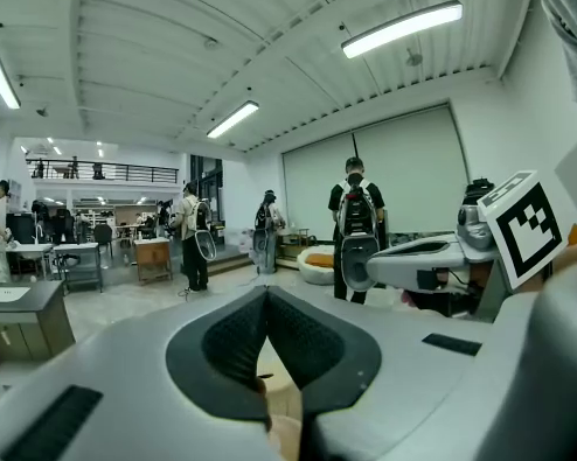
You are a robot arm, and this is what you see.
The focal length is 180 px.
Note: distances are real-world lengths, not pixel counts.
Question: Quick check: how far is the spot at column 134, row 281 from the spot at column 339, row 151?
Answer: around 481.7 cm

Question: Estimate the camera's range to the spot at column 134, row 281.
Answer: around 262.4 cm

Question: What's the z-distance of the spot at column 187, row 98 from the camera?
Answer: around 191.4 cm

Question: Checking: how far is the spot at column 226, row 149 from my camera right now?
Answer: around 405.8 cm

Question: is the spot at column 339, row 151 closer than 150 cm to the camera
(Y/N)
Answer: N

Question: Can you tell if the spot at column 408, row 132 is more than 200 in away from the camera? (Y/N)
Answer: N

